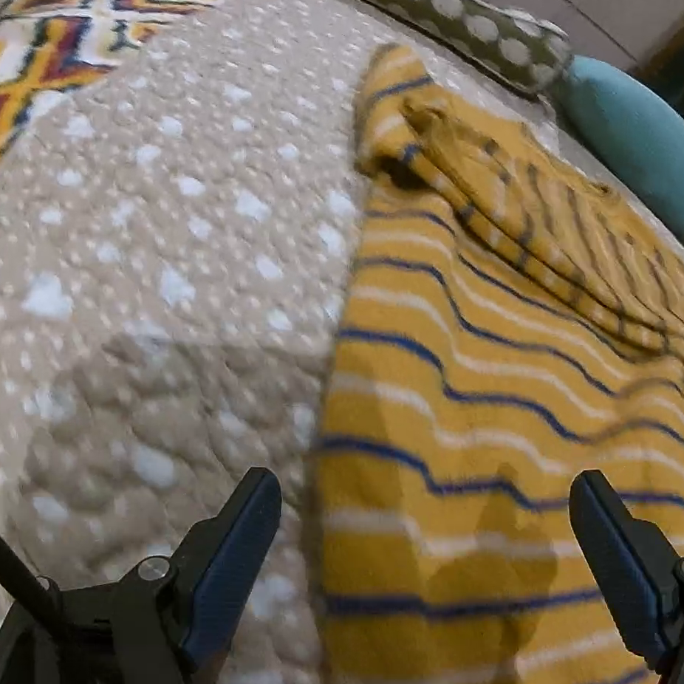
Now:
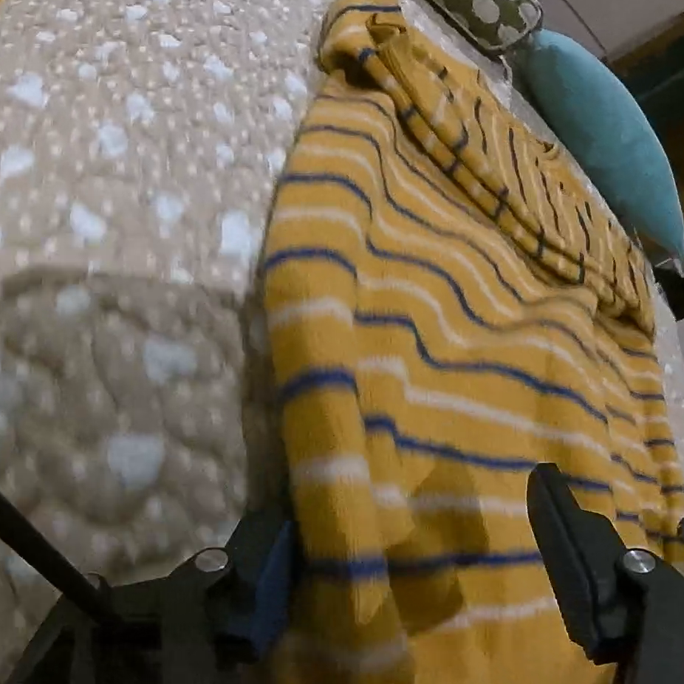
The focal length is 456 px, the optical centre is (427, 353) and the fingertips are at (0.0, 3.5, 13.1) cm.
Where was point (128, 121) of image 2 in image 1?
[167, 310]
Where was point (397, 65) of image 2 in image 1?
[445, 161]
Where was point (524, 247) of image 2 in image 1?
[606, 327]
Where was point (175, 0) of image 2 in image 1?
[188, 128]
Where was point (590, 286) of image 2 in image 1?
[675, 352]
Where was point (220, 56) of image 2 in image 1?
[252, 190]
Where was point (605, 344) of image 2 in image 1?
out of view
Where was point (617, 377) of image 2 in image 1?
out of view
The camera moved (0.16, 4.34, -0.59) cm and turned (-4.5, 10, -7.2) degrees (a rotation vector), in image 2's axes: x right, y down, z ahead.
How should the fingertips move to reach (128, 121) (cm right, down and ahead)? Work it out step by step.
In image 1: (167, 310)
Lens distortion: too large to triangulate
Depth ≈ 11.3 cm
Right of the camera ≈ -10.0 cm
Down from the camera ≈ -7.8 cm
From the fingertips = (right, down, depth) - fingertips = (-10.0, -7.8, 11.3) - (0.0, 3.5, 13.1) = (-10.0, -11.3, -1.8) cm
Is that point where the fingertips would close? no
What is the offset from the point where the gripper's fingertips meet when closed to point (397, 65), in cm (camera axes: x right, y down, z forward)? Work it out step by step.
In image 1: (445, 161)
Lens distortion: too large to triangulate
Depth ≈ 21.6 cm
Right of the camera ≈ -1.7 cm
Down from the camera ≈ -16.0 cm
From the fingertips = (right, down, depth) - fingertips = (-1.7, -16.0, 21.6) - (0.0, 3.5, 13.1) = (-1.7, -19.5, 8.5) cm
Is that point where the fingertips would close? no
